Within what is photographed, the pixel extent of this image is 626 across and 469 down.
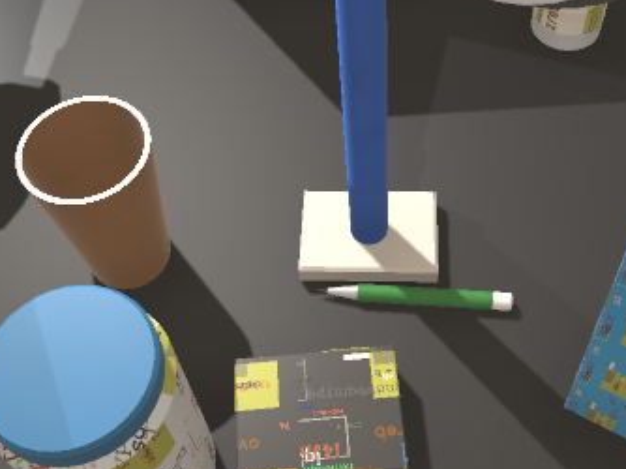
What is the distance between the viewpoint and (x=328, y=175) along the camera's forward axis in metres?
0.60

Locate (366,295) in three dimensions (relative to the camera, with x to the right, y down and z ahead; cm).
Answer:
(3.1, 3.5, 54.6)

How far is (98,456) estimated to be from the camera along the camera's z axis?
1.260ft

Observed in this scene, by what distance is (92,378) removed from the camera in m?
0.39

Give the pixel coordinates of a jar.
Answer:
(98, 415)

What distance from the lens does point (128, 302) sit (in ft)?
1.33

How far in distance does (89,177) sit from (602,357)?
30.2 cm

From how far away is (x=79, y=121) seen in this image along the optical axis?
1.695 feet

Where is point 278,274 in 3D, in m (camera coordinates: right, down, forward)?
(-0.021, 0.024, 0.567)

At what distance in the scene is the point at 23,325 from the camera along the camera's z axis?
0.41m

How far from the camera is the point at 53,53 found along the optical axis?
0.68m

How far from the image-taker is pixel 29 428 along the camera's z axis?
381mm
